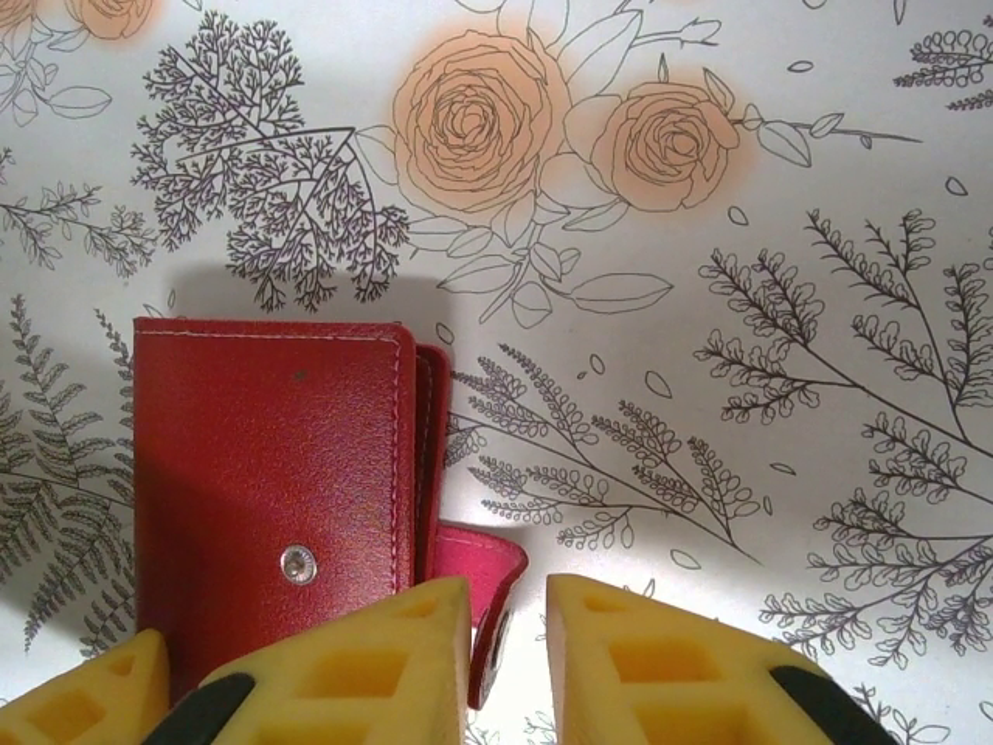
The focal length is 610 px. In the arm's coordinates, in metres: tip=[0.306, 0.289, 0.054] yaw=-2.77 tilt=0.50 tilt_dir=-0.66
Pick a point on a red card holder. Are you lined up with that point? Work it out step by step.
Red card holder: at (290, 438)
Spot straight below the gripper: (556, 531)
Gap right in the image ≈ -0.050 m
Gap up in the image ≈ 0.023 m
Image right, in the arm's axes = (cos(yaw), sin(yaw)) = (cos(-2.77), sin(-2.77)) = (-0.932, -0.363)
Image up, in the arm's axes = (-sin(yaw), cos(yaw)) = (0.363, -0.932)
Move = gap right × image right + gap up × image up = -0.050 × (-0.932, -0.363) + 0.023 × (0.363, -0.932) = (0.055, -0.003) m
Goal = tip + move = (0.306, 0.289) + (0.055, -0.003) = (0.361, 0.286) m
Length of the move = √(0.055² + (-0.003)²) = 0.055 m
Lined up (within 0.02 m)? 0.055 ≥ 0.02, so no
